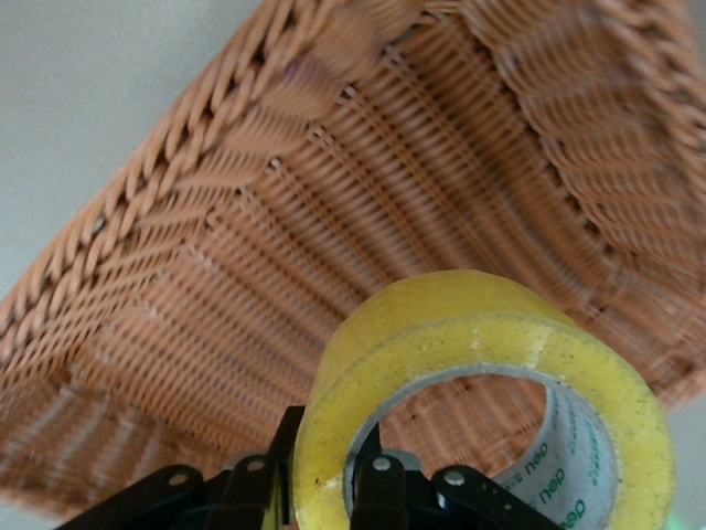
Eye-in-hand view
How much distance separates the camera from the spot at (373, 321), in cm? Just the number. 12.5
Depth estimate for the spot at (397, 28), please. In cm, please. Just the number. 15.1
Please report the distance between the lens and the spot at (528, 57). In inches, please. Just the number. 6.1
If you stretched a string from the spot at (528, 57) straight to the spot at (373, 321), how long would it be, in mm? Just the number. 113
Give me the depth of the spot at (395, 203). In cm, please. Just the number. 19.9
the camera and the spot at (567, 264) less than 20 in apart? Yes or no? yes
